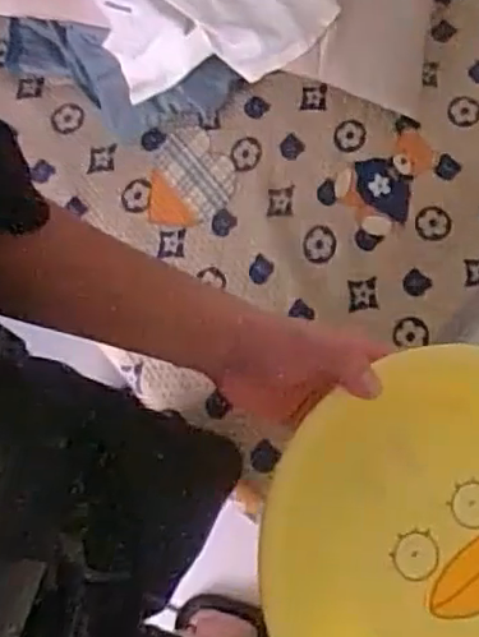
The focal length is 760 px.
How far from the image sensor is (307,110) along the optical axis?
118.3 cm

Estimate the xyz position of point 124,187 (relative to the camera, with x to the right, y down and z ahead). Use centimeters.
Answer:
(-17.6, -20.8, 121.7)

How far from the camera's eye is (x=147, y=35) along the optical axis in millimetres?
1096

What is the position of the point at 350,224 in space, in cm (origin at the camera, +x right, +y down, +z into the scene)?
(16.9, -14.2, 114.0)

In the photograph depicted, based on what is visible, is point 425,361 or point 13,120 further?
point 13,120

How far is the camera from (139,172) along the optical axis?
3.977ft

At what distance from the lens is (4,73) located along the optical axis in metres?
1.29

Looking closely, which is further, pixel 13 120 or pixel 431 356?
pixel 13 120

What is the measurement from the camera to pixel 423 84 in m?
1.18

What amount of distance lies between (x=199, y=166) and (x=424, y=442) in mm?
771

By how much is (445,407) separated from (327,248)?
62.7 cm

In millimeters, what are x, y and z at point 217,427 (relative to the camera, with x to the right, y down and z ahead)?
(-25, 147, 1112)

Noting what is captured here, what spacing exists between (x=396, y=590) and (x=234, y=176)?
789mm

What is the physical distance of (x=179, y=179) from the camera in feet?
3.93

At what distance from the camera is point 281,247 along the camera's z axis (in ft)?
3.76

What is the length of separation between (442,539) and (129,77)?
87.5 cm

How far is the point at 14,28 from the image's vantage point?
129.9 centimetres

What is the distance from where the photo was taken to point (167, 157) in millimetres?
1206

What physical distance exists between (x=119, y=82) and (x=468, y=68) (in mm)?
555

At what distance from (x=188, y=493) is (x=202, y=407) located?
12.1 centimetres
